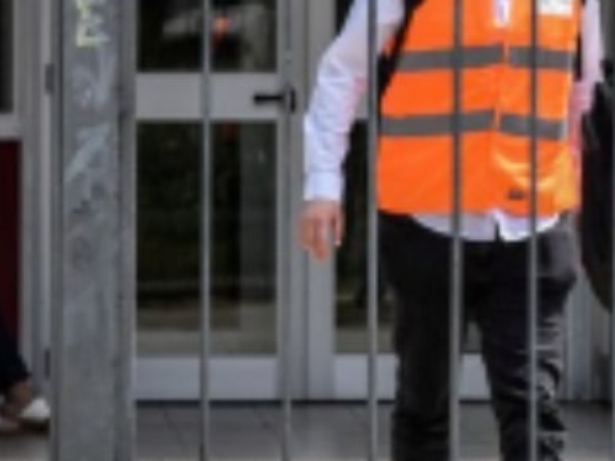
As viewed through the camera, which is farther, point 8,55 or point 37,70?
point 8,55

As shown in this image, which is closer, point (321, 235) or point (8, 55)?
point (321, 235)

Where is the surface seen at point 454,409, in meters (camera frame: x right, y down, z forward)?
(0.23, 0.28, 13.08)

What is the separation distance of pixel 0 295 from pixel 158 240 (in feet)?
2.16

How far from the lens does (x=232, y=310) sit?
30331 mm

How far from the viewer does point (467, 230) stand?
58.6 feet

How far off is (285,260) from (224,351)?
493 millimetres

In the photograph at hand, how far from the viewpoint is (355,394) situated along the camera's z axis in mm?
30098

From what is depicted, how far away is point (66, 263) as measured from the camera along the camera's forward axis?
12603mm

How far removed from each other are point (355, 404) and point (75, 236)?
1737 centimetres

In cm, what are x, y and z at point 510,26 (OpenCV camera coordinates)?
(43, -44, 1754)

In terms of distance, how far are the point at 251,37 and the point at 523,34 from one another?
1279 centimetres

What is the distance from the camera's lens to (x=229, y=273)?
3030 cm

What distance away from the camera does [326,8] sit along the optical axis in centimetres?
3015

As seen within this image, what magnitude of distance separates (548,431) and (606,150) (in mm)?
1088

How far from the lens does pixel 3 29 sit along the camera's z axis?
2992 cm

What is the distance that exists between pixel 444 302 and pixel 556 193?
2.55 feet

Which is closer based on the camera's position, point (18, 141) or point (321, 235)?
point (321, 235)

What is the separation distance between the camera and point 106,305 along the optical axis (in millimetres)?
12626

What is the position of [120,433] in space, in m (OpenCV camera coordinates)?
(-0.29, 0.31, 12.70)

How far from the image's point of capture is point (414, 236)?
59.1ft
